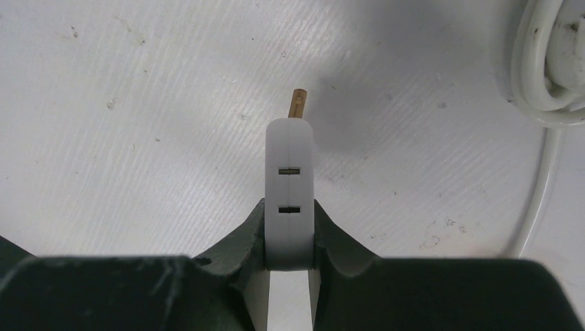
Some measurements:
The point at [312, 213] is at a depth of 108 millimeters.
The point at [497, 31] is at a depth of 136 millimeters.
The point at [190, 51] is at a depth of 165 millimeters.
